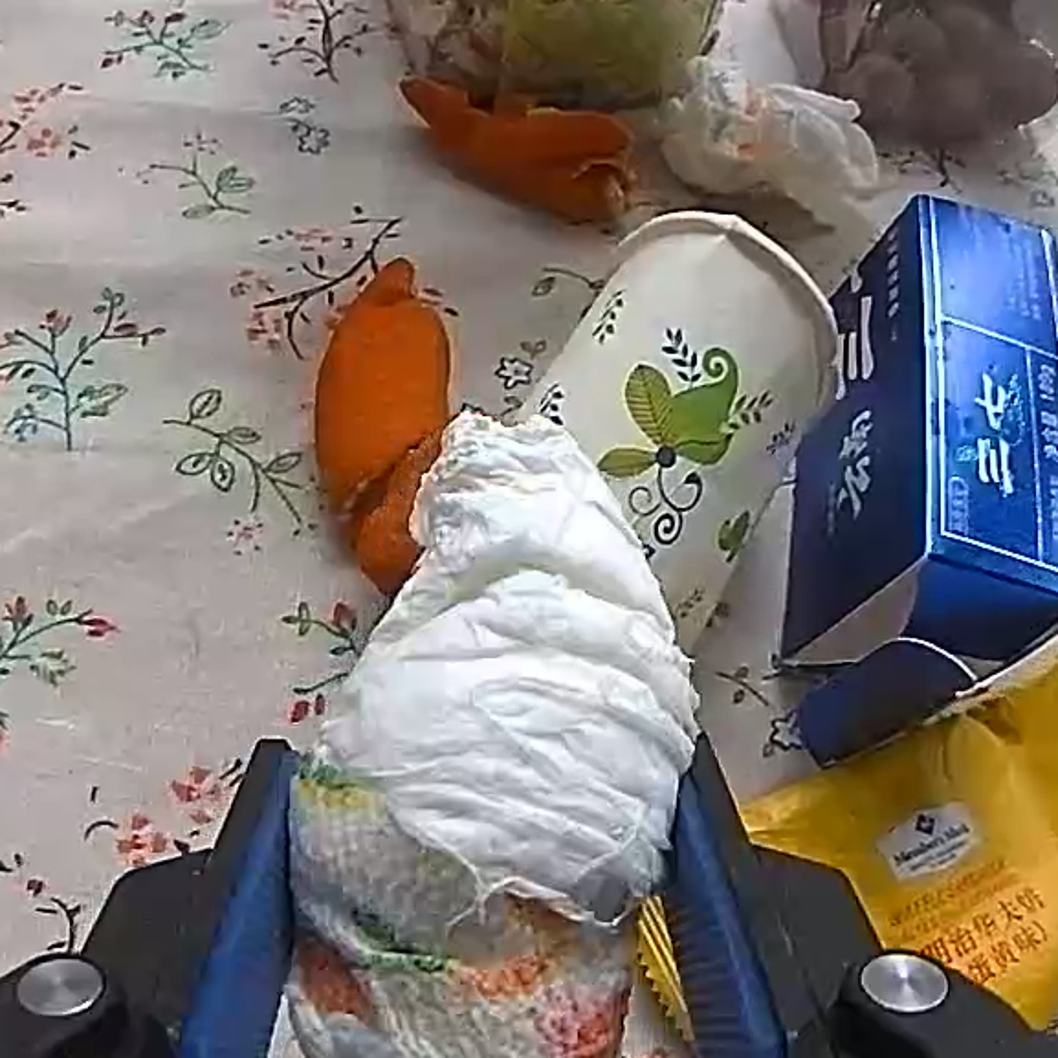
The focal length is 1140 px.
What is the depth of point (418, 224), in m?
0.296
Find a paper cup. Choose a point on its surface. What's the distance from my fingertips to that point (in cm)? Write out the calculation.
Where the fingertips would meet: pixel (479, 792), depth ~ 13.1 cm
Paper cup: pixel (692, 371), depth ~ 19.4 cm
Ahead = object depth - fingertip depth = 19.4 - 13.1 = 6.3 cm
Right of the fingertips ~ 3.7 cm
Down from the fingertips ~ -5.7 cm
Distance = sqrt(ahead**2 + right**2 + down**2) = sqrt(6.3**2 + 3.7**2 + (-5.7)**2) = 9.3 cm
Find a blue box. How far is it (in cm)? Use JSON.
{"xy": [937, 512], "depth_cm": 20.5}
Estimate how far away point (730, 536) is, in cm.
20.9
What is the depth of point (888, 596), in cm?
21.1
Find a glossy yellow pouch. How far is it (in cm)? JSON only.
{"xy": [998, 835], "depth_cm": 21.5}
